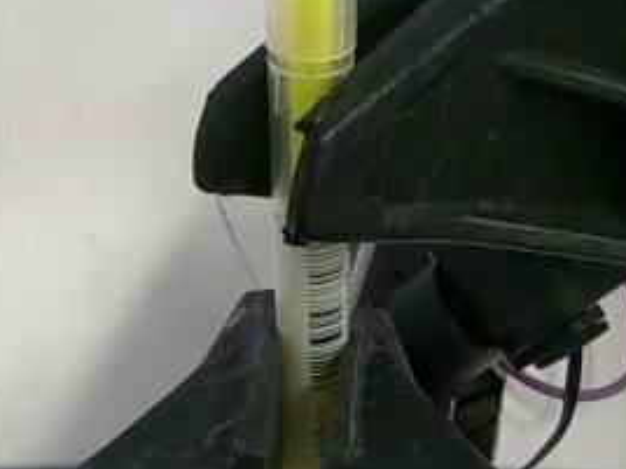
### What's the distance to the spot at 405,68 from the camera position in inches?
4.1 inches

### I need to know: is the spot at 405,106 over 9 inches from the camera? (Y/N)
N

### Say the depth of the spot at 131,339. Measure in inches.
16.4 inches

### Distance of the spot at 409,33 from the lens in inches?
4.2 inches

